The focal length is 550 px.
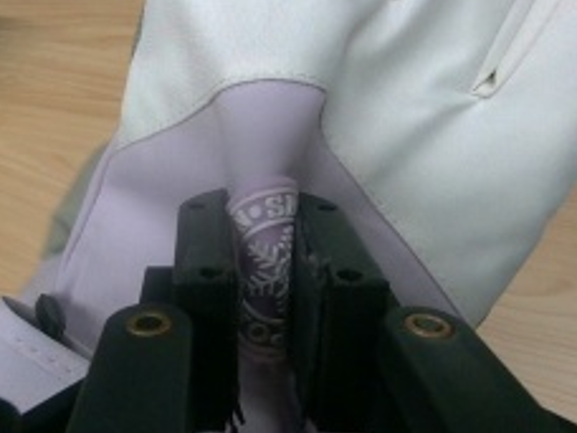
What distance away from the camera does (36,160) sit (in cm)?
34.9

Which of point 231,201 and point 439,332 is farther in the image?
point 231,201

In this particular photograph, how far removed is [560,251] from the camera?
302 mm

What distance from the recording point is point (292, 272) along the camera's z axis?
0.094 metres

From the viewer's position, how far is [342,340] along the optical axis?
0.258 feet

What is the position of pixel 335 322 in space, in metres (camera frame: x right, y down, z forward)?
(0.006, 0.015, 0.078)

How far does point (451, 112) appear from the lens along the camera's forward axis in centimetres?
12.0

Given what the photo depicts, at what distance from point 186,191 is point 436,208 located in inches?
2.12

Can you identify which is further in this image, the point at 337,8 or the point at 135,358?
the point at 337,8

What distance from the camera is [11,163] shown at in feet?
1.145

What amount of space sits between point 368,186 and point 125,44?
0.346 metres

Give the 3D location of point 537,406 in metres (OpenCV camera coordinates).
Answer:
(0.025, 0.019, 0.060)

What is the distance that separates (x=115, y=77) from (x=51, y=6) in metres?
0.116

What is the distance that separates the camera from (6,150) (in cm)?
35.6

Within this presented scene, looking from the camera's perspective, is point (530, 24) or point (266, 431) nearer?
point (266, 431)

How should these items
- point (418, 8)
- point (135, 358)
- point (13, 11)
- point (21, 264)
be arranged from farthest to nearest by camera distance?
point (13, 11)
point (21, 264)
point (418, 8)
point (135, 358)

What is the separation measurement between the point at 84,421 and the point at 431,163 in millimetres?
91

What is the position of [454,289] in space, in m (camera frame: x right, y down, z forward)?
(0.037, 0.017, 0.133)

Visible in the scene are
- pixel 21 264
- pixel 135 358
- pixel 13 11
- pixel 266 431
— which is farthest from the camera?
pixel 13 11

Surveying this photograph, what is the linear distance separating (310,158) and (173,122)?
0.028m

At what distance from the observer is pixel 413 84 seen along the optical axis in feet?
0.384

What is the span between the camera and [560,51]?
0.391 feet

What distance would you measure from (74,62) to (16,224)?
0.146 m
